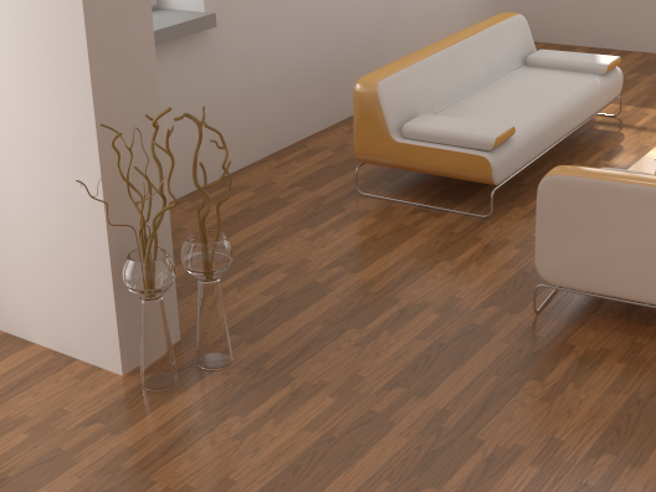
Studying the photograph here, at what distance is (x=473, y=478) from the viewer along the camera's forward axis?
370cm

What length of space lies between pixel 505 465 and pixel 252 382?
1043mm

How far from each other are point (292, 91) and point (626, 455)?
3707 millimetres

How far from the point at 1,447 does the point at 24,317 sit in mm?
822

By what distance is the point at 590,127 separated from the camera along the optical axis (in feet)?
23.3

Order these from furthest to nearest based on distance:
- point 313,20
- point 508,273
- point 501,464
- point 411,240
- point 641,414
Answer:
1. point 313,20
2. point 411,240
3. point 508,273
4. point 641,414
5. point 501,464

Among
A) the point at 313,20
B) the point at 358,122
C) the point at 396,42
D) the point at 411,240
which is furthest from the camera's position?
the point at 396,42

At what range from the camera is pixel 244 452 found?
3.86 m

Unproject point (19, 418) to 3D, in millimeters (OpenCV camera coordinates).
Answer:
(-1152, 642, 4094)

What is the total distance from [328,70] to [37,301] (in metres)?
3.23

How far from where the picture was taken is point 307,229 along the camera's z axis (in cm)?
569

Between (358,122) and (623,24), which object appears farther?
(623,24)

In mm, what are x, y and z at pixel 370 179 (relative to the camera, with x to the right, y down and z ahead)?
(244, -384, 6351)

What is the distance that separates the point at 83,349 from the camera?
4450 mm

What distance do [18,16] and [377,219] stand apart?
94.4 inches

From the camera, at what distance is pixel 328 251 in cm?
543

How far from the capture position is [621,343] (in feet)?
14.8

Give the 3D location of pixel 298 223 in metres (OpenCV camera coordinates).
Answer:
(-0.15, -0.12, 5.78)

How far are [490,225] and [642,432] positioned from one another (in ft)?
6.28

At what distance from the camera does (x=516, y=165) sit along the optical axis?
231 inches

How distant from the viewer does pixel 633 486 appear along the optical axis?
365cm

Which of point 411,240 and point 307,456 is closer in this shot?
point 307,456

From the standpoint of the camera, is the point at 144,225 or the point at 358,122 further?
the point at 358,122
